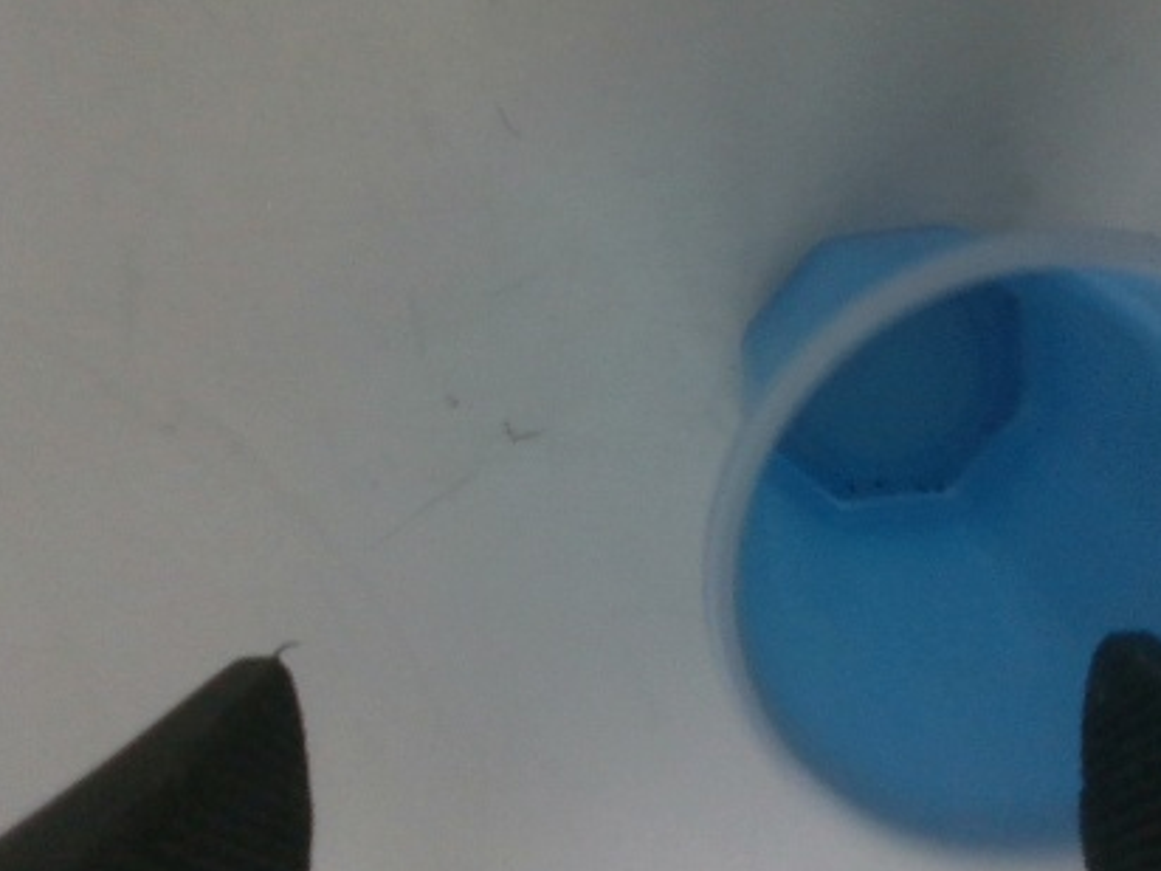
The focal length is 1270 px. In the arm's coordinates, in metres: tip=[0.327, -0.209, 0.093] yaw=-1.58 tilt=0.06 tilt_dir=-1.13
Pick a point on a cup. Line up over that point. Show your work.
Cup: at (1049, 553)
Where the gripper would land: (652, 395)
Error right in the picture ≈ 0.061 m
Error up in the picture ≈ -0.024 m
Picture right, in the arm's axes = (cos(yaw), sin(yaw)) = (cos(-1.58), sin(-1.58)) = (-0.009, -1.000)
Picture up, in the arm's axes = (-sin(yaw), cos(yaw)) = (1.000, -0.009)
Move = error right · picture right + error up · picture up = 0.061 · (-0.009, -1.000) + (-0.024) · (1.000, -0.009) = (-0.025, -0.061) m
Goal = tip + move = (0.327, -0.209) + (-0.025, -0.061) = (0.302, -0.270) m
Distance to move = √((-0.025)² + (-0.061)²) = 0.066 m
Lined up before the move (within 0.02 m)? 0.066 ≥ 0.02, so no
